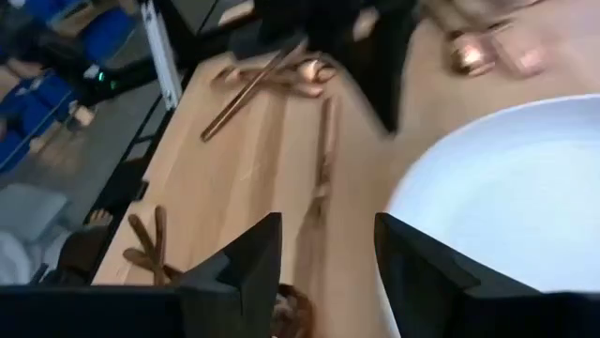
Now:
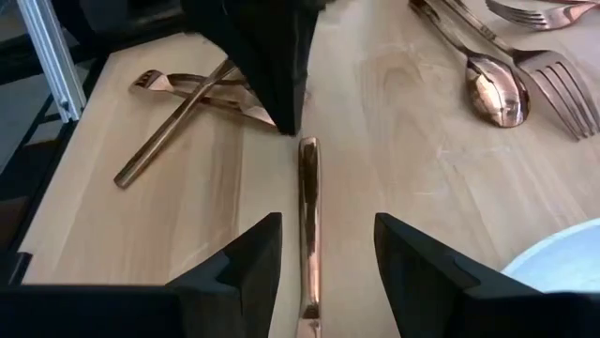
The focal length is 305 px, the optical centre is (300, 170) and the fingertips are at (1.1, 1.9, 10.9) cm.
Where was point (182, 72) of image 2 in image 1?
[248, 67]
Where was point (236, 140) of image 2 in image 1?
[282, 105]
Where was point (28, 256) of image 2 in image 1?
[147, 184]
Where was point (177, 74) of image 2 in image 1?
[244, 70]
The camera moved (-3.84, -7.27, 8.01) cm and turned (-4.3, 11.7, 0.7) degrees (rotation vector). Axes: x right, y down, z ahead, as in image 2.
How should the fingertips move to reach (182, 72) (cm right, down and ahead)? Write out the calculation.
Same point in image 1: (248, 67)
Lens distortion: small
Without the rotation = (248, 67) rotated by (4.3, -11.7, -0.7) degrees = (176, 35)
Disparity in y = 35 - 72 = -37 px
Pixels from centre = 35 - 170 = -135 px
Depth = (focal length × move down - pixels from centre × move ahead) / disparity = (305 × (-7.27) - (-135) × 8.01) / (-37) = (-2217.35 - (-1081.35)) / (-37) = -1136 / (-37) = 30.7 cm
Right of the camera = (x - centre x) × depth / focal length = (182 - 300) × 30.7 / 305 = -11.9 cm
Down from the camera = (y - centre y) × depth / focal length = (72 - 170) × 30.7 / 305 = -9.9 cm
From the fingertips = (right, down, depth) - fingertips = (-11.9, -9.9, 30.7) - (1.1, 1.9, 10.9) = (-13.0, -11.8, 19.8) cm
Between the fingers? no
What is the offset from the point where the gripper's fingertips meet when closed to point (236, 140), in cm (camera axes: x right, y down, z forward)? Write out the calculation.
Same point in image 1: (282, 105)
Lens distortion: small
Without the rotation = (282, 105) rotated by (4.3, -11.7, -0.7) degrees = (216, 78)
Disparity in y = 78 - 140 = -62 px
Pixels from centre = 78 - 170 = -92 px
Depth = (focal length × move down - pixels from centre × move ahead) / disparity = (305 × (-7.27) - (-92) × 8.01) / (-62) = (-2217.35 - (-736.92)) / (-62) = -1480.43 / (-62) = 23.9 cm
Right of the camera = (x - centre x) × depth / focal length = (236 - 300) × 23.9 / 305 = -5.0 cm
Down from the camera = (y - centre y) × depth / focal length = (140 - 170) × 23.9 / 305 = -2.4 cm
From the fingertips = (right, down, depth) - fingertips = (-5.0, -2.4, 23.9) - (1.1, 1.9, 10.9) = (-6.1, -4.3, 13.0) cm
Between the fingers? no
